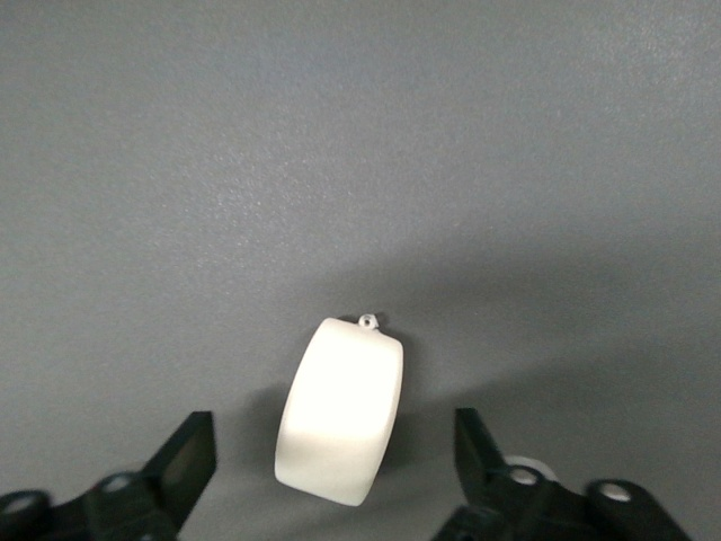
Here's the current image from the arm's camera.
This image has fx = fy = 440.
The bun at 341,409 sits 0.9 inches from the gripper's fingertips.
